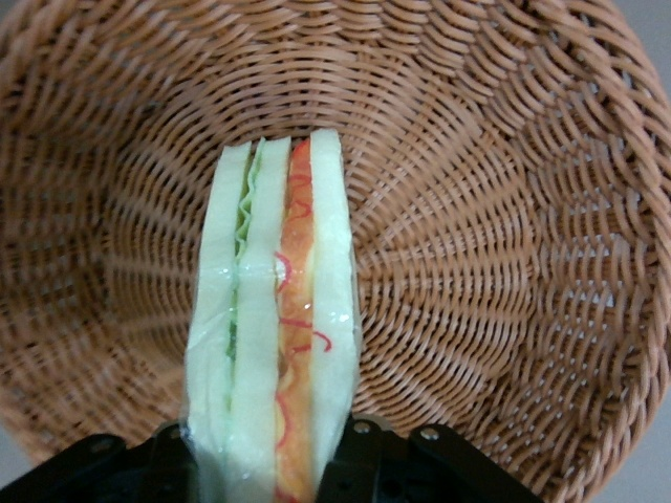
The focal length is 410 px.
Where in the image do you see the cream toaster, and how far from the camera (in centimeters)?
Not visible.
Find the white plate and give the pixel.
Not in frame.
Point to the sandwich, then give the depth in centimeters.
<275, 315>, 11.5 cm
